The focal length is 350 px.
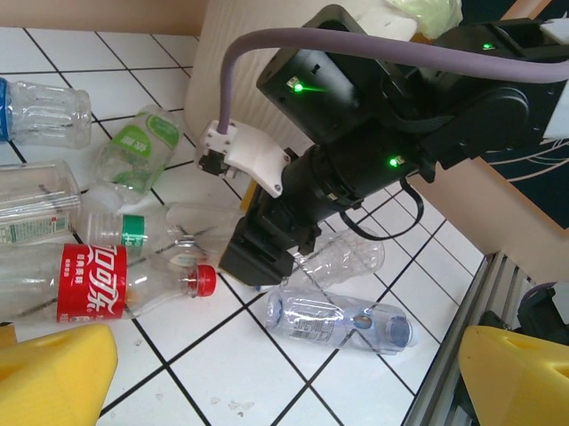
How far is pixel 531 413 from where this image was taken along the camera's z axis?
2.72 inches

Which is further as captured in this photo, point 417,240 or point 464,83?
point 417,240

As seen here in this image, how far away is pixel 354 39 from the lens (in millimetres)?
141

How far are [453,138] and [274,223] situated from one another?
0.452ft

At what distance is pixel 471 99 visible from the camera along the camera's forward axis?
0.623ft

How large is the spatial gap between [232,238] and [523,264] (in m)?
0.683

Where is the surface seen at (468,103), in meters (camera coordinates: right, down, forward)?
(0.101, -0.061, 0.190)

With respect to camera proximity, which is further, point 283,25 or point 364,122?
point 283,25

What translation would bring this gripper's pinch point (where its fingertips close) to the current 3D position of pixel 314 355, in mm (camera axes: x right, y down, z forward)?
(32, 116, 281)

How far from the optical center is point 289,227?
0.285 m

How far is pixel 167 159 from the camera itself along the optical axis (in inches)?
16.25

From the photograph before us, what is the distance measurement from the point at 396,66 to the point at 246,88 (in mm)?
232

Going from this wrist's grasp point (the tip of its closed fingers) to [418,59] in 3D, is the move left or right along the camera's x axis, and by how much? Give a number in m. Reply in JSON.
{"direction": "right", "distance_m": 0.053}

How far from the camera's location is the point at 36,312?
282mm

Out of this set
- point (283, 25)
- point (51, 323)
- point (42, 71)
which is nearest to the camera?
point (51, 323)

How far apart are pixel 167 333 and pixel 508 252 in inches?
27.40

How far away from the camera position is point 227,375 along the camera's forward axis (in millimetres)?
320

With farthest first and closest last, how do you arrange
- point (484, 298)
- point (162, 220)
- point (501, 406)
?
1. point (484, 298)
2. point (162, 220)
3. point (501, 406)

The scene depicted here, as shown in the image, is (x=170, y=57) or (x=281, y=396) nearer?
(x=281, y=396)

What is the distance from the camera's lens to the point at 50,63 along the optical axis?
18.47 inches

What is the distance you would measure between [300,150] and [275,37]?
33.8 cm

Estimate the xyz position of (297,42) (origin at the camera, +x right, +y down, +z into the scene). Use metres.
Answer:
(0.006, -0.075, 0.151)

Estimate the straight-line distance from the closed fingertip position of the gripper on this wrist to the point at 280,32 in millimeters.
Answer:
129

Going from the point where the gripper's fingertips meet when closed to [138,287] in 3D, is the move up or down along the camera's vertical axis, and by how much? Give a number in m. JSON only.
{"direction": "down", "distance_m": 0.026}

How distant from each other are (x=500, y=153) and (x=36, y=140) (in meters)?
0.743

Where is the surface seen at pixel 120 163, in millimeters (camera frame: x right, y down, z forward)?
(-168, -53, 361)

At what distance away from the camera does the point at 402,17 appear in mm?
358
